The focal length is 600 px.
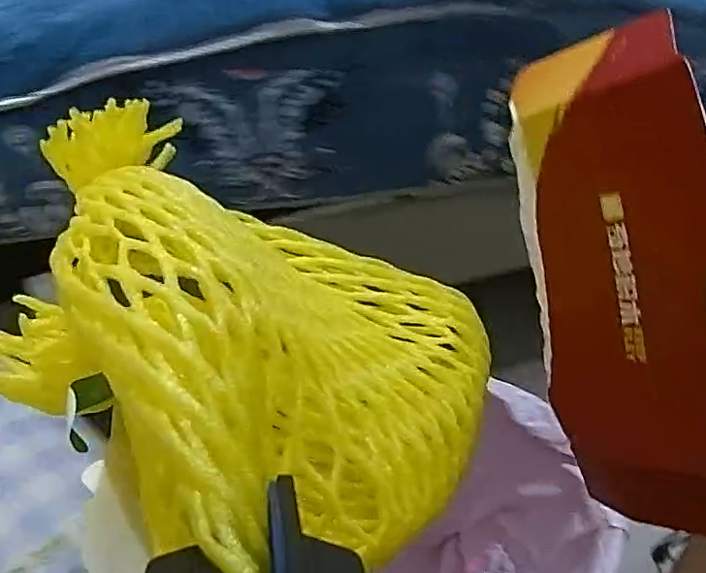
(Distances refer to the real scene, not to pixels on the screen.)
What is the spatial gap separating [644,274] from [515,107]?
74 mm

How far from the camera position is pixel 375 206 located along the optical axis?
703 millimetres

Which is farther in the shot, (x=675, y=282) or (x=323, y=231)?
(x=323, y=231)

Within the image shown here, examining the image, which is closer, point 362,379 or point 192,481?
point 192,481

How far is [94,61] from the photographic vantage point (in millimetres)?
451

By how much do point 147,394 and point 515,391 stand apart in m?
0.42

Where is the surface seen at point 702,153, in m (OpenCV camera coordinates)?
(0.099, -0.039, 0.145)

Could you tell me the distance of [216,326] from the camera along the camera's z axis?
12.2cm

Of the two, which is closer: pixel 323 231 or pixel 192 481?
pixel 192 481

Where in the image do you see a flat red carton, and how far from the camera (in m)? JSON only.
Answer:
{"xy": [634, 300], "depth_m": 0.172}

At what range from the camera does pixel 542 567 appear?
48.3cm

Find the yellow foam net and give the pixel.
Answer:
[251,366]

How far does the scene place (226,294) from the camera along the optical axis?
0.13m

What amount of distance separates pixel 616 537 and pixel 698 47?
66.7 cm

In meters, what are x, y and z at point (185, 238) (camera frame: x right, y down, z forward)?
(-0.040, -0.012, 0.141)

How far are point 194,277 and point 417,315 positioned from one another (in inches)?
3.23

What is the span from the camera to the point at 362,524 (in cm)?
12.3

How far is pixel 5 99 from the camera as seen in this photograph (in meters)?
0.43

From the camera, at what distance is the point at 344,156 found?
0.61 metres
